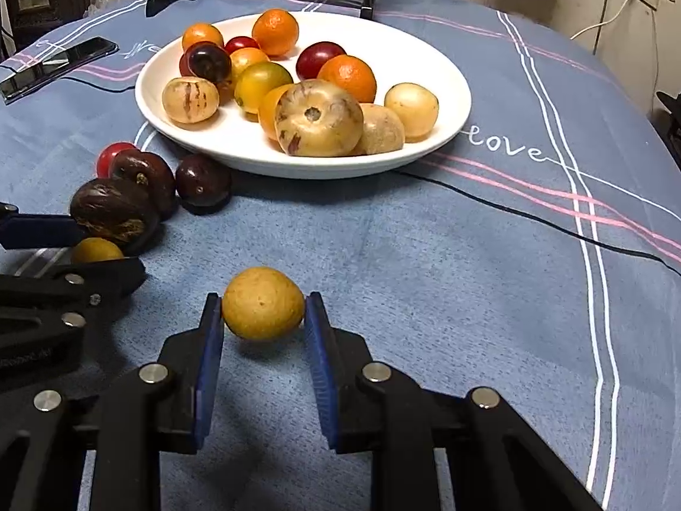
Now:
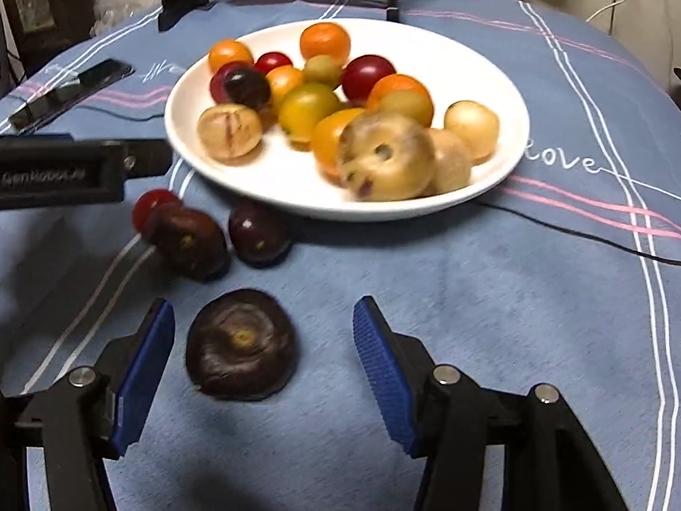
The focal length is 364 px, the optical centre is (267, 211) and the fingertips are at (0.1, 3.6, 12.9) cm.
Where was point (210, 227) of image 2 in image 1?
[160, 168]
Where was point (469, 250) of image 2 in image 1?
[396, 213]
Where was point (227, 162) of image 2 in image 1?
[186, 126]
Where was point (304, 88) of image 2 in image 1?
[260, 65]
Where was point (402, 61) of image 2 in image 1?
[362, 53]
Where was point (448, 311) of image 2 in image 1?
[367, 262]
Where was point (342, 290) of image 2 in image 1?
[270, 236]
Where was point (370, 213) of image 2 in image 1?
[298, 167]
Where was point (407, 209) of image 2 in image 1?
[330, 165]
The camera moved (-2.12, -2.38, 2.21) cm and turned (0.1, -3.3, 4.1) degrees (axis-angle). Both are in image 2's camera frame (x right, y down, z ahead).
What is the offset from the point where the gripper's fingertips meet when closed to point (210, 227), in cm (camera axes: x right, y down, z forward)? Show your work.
Same point in image 1: (160, 168)
Lens distortion: small
Without the rotation = (160, 168) rotated by (-0.1, 3.3, -4.1) degrees = (180, 176)
Parallax in y = 176 − 227 = -51 px
Pixels from centre = 176 − 211 = -35 px
Depth = (focal length × move down − pixels from centre × move ahead) / parallax = (364 × (-2.38) − (-35) × 2.21) / (-51) = (-866.32 − (-77.35)) / (-51) = -788.97 / (-51) = 15.5 cm
Right of the camera = (x − centre x) × depth / focal length = (210 − 267) × 15.5 / 364 = -2.4 cm
Down from the camera = (y − centre y) × depth / focal length = (227 − 211) × 15.5 / 364 = 0.7 cm
From the fingertips = (right, down, depth) − fingertips = (-2.4, 0.7, 15.5) − (0.1, 3.6, 12.9) = (-2.5, -2.9, 2.6) cm
If I closed now, would that point be between the fingertips? no
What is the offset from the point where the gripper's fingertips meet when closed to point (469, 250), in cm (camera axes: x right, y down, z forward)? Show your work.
Same point in image 1: (396, 213)
Lens distortion: too large to triangulate
Estimated depth ≈ 16.3 cm
Right of the camera ≈ 10.2 cm
Down from the camera ≈ 2.0 cm
From the fingertips = (right, down, depth) − fingertips = (10.2, 2.0, 16.3) − (0.1, 3.6, 12.9) = (10.1, -1.6, 3.4) cm
If I closed now, would that point be between the fingertips? no
